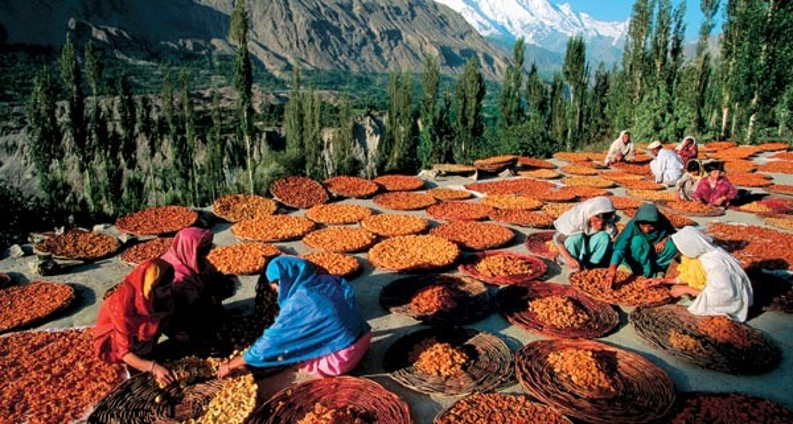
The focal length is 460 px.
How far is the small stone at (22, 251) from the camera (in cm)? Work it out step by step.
Edges: (8, 251), (33, 251)
Actual size ≈ 26.3 cm
Size in pixels = 33 - 8 = 25 px
Distance from the camera = focal length · actual size / size in pixels = 460 · 26.3 / 25 = 483.9 cm
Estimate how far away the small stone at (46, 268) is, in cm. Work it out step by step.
Edges: (31, 272), (61, 265)
Actual size ≈ 29.8 cm
Size in pixels = √((61 - 31)² + (272 - 265)²) = 31 px
Distance from the camera = focal length · actual size / size in pixels = 460 · 29.8 / 31 = 442.2 cm
